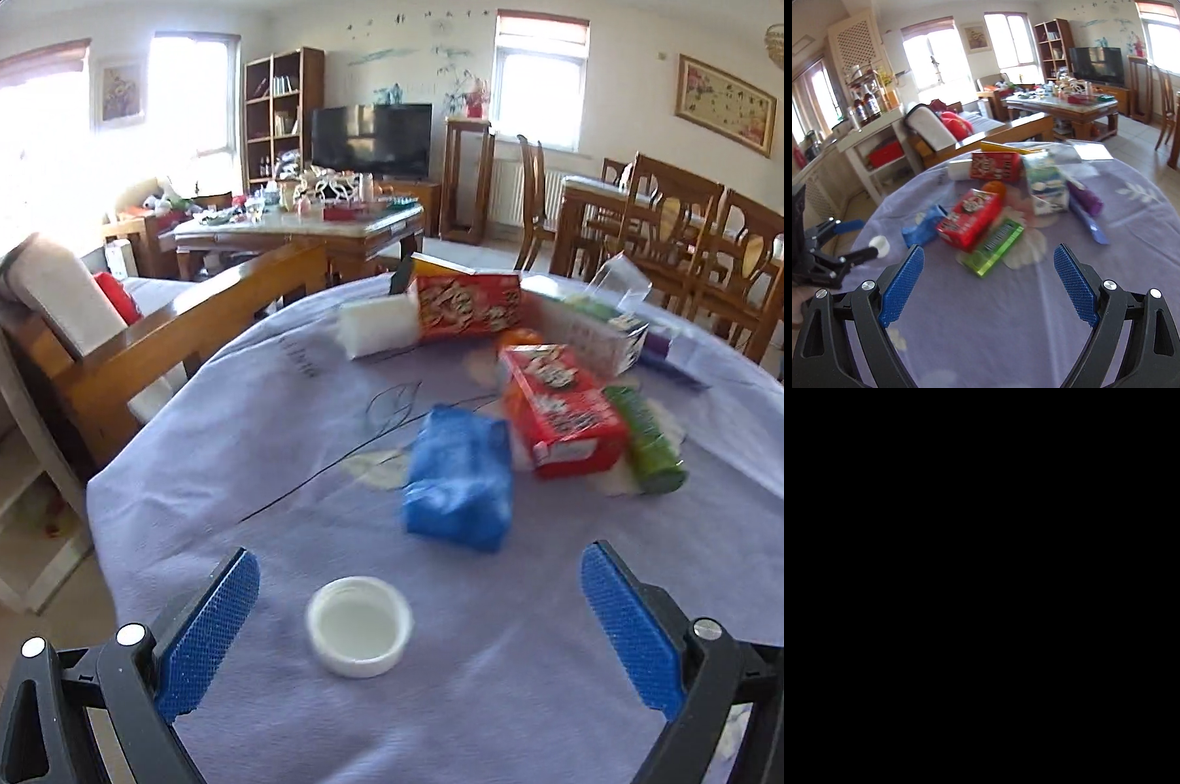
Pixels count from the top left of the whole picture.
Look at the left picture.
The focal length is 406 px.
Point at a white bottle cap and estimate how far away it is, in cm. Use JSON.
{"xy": [359, 625], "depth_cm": 14.8}
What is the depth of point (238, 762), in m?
0.097
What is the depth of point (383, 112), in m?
2.699
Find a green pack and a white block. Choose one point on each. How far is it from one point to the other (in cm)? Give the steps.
Green pack: pixel (646, 438), depth ≈ 21.6 cm
White block: pixel (378, 324), depth ≈ 28.4 cm
Difference across the image ≈ 18.5 cm
Depth difference = 28.4 - 21.6 = 6.8 cm
Total distance = sqrt(difference across the image^2 + depth difference^2) = sqrt(18.5^2 + 6.8^2) = 19.7 cm
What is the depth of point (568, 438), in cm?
19.7
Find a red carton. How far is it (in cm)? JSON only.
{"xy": [564, 408], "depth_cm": 21.1}
